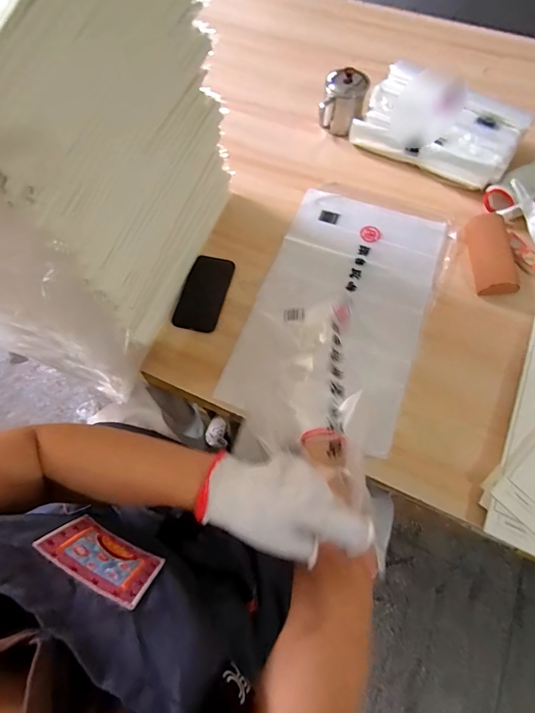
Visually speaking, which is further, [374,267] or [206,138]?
[374,267]

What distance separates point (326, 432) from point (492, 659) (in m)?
1.224

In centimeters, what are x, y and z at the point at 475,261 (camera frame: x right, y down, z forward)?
(37.3, -17.0, 68.1)

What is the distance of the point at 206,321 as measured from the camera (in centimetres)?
66.5

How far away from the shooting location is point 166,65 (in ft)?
1.503

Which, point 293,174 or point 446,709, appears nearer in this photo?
point 293,174

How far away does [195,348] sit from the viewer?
0.654 m

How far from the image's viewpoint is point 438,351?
2.049 ft

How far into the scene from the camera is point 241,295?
68.5cm

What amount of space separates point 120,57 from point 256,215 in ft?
1.307

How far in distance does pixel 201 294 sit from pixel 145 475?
0.411 metres

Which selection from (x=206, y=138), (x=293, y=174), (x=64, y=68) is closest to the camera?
(x=64, y=68)

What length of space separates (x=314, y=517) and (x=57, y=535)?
192 mm

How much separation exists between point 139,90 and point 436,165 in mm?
582

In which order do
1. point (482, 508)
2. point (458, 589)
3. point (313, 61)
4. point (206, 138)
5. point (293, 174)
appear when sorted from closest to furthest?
point (482, 508) → point (206, 138) → point (293, 174) → point (313, 61) → point (458, 589)

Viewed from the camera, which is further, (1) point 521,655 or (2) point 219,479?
(1) point 521,655

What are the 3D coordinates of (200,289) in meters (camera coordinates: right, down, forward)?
(-0.121, -0.121, 0.693)

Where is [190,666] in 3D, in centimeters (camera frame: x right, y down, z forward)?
(-4.7, 19.0, 23.3)

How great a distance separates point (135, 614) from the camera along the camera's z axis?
251 mm

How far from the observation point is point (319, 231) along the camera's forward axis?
29.16 inches

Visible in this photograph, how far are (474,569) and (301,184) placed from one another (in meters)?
1.275

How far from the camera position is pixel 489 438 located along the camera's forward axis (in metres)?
0.559

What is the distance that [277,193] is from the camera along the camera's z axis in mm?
778
